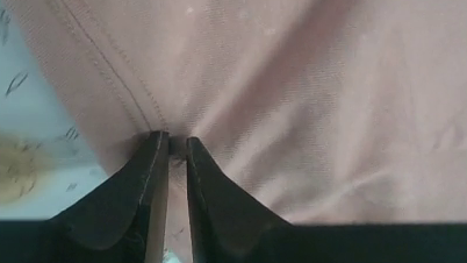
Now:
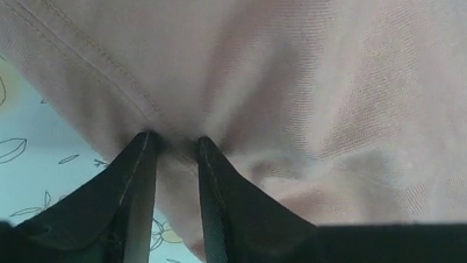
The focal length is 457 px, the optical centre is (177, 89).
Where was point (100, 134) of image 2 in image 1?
hidden
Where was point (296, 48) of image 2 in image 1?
[291, 134]
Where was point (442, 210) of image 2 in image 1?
hidden
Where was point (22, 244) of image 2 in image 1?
on the gripper
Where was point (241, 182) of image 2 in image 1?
on the gripper
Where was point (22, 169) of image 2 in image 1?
hidden
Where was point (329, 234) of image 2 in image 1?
on the gripper
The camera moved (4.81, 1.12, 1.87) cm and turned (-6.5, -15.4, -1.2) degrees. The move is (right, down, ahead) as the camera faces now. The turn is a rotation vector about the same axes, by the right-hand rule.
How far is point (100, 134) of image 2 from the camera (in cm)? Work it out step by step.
Same point in image 1: hidden, so can't triangulate
Depth by eye ≈ 15.0 cm
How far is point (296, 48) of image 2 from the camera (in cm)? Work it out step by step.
Same point in image 1: (291, 134)
Lens distortion: small
With the camera's turn undone = (291, 134) rotated by (6.5, 15.4, 1.2) degrees = (433, 88)
Disparity in x = 433 - 296 = 137 px
Pixels from centre = 433 - 177 = 256 px
Depth = (focal length × move right - pixels from centre × move ahead) / disparity = (457 × 4.81 - 256 × 1.87) / 137 = (2198.17 - 478.72) / 137 = 1719.45 / 137 = 12.6 cm
